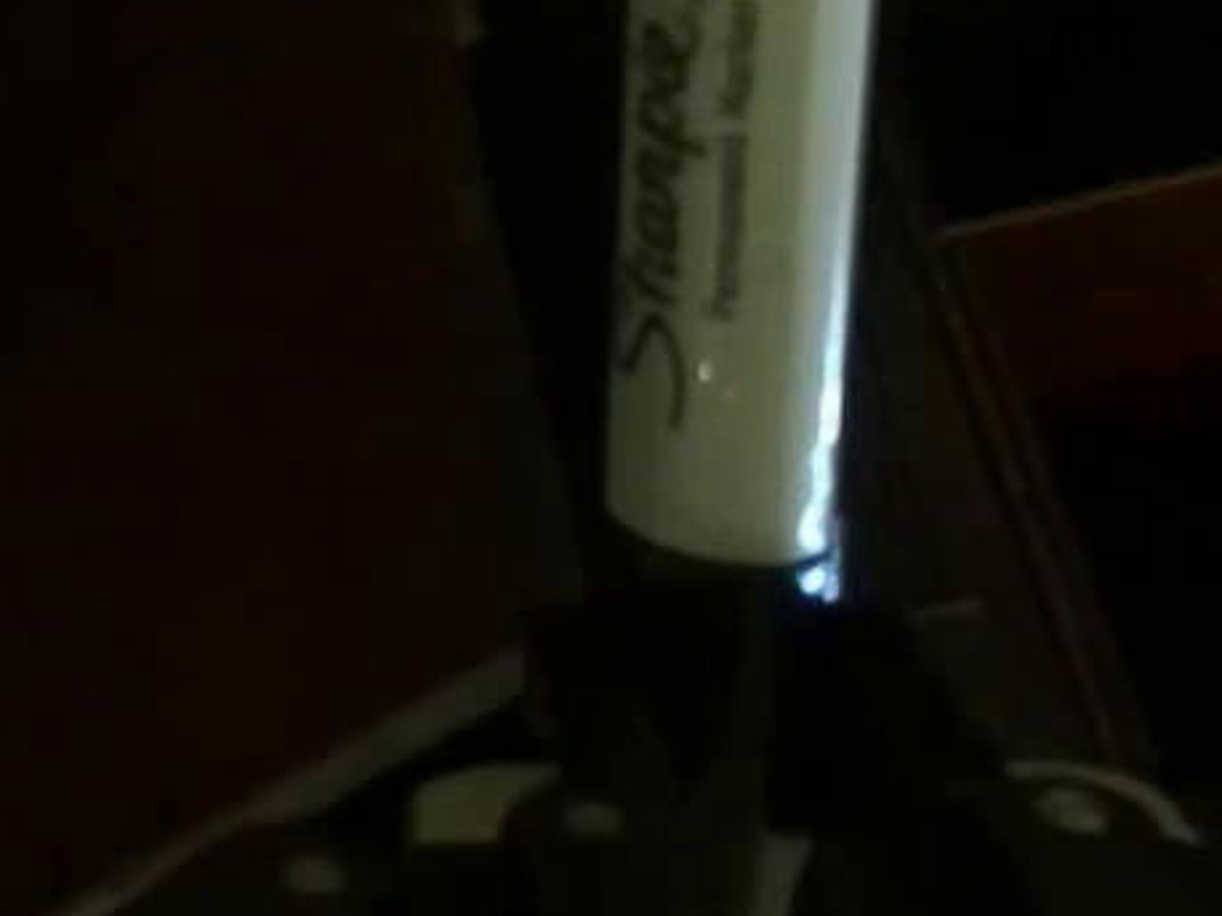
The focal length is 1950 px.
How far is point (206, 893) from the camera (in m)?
0.120
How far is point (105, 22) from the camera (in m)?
0.317
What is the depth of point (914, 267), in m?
0.321
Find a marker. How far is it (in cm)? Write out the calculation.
Pixel: (757, 54)
Endpoints: (627, 33), (871, 48)
Size in pixels = sqrt((871 - 627)^2 + (48 - 33)^2) = 244 px
Actual size ≈ 1.8 cm
Distance from the camera = focal length * actual size / size in pixels = 1950 * 1.8 / 244 = 14.4 cm
